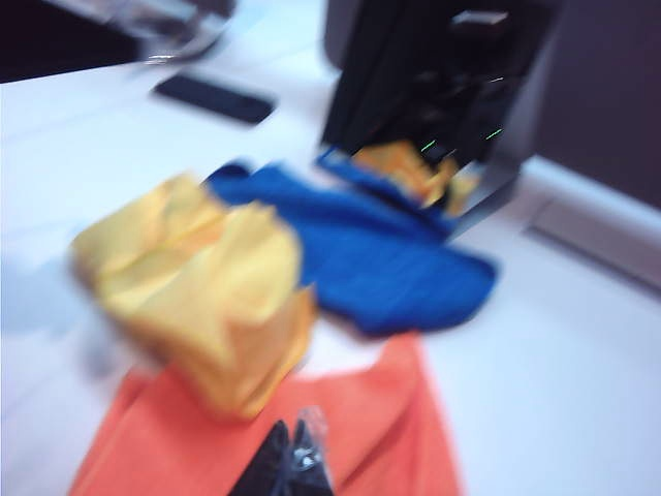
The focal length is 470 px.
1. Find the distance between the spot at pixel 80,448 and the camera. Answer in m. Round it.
Looks like 0.29 m.
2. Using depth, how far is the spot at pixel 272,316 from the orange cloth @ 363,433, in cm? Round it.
~9 cm
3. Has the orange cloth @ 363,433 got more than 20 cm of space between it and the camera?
Yes
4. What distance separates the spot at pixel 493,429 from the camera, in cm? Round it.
It's about 34 cm away.
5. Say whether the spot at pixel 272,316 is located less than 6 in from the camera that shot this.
No
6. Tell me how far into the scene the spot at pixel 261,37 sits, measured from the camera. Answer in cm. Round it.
It's about 88 cm away.
